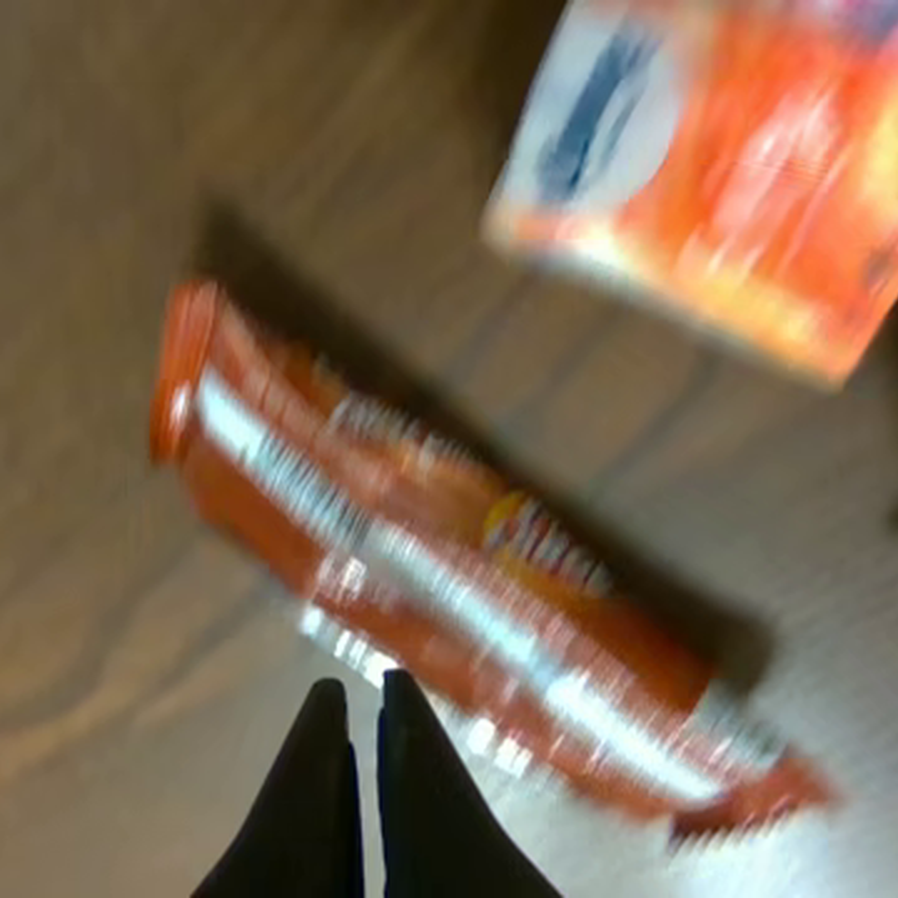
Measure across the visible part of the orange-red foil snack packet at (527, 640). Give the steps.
Real size ~ 17.4 cm
Opposite edges: (160, 382), (778, 817)
Size in pixels = sqrt((778 - 160)**2 + (817 - 382)**2) = 756 px
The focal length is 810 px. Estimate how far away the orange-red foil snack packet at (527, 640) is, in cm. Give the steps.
Depth = focal length * real size / size in pixels = 810 * 17.4 / 756 = 18.6 cm
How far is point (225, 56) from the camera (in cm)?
18.2
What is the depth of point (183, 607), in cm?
22.6
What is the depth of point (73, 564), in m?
0.23
